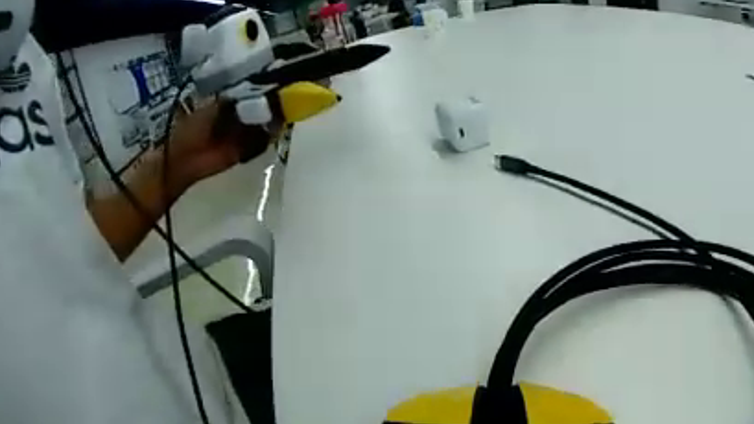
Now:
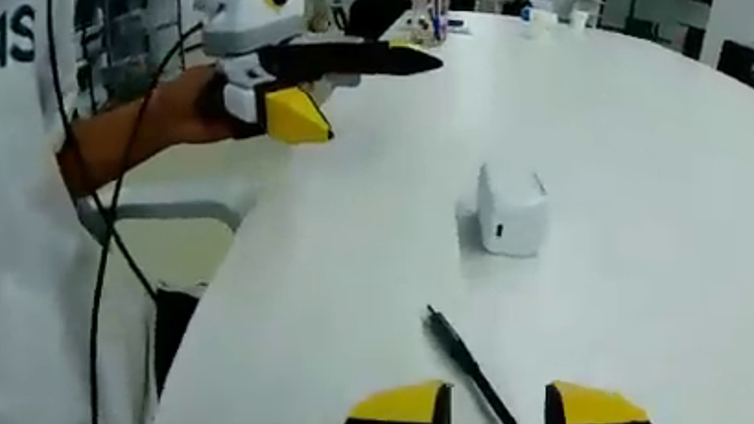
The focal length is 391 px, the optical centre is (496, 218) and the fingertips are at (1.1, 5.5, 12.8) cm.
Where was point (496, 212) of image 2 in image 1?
[455, 121]
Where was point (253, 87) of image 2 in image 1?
[263, 94]
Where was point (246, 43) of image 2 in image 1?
[236, 75]
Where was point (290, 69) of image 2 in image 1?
[282, 78]
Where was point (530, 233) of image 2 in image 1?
[481, 128]
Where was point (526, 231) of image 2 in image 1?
[477, 126]
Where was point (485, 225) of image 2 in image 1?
[451, 138]
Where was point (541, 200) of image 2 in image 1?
[478, 106]
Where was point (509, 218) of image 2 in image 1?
[464, 120]
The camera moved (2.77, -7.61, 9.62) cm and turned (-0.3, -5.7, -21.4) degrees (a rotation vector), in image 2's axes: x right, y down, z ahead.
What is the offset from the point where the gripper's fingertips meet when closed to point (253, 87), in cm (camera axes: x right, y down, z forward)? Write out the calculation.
Match in image 1: (263, 94)
Lens distortion: large, but it has little effect on this depth
Corrected for the turn = (263, 94) rotated by (0.3, 5.7, 21.4) degrees = (369, 31)
Parallax in x = 369 - 253 = 116 px
Pixels from centre = 369 - 496 = -127 px
Depth = (focal length · move right - pixels from centre · move ahead) / parallax = (391 · 2.77 - (-127) · 9.62) / 116 = (1083.07 - (-1221.74)) / 116 = 2304.81 / 116 = 19.9 cm
Right of the camera ≈ -15.2 cm
Down from the camera ≈ -8.1 cm
Offset = (right, down, depth) - fingertips = (-15.2, -8.1, 19.9) - (1.1, 5.5, 12.8) = (-16.3, -13.6, 7.1) cm
Between the fingers? no
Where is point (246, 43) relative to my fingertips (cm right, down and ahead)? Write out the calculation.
Match in image 1: (236, 75)
Lens distortion: too large to triangulate
Depth by eye ≈ 21.0 cm
Right of the camera ≈ -17.4 cm
Down from the camera ≈ -12.2 cm
Offset = (right, down, depth) - fingertips = (-17.4, -12.2, 21.0) - (1.1, 5.5, 12.8) = (-18.5, -17.7, 8.2) cm
Between the fingers? no
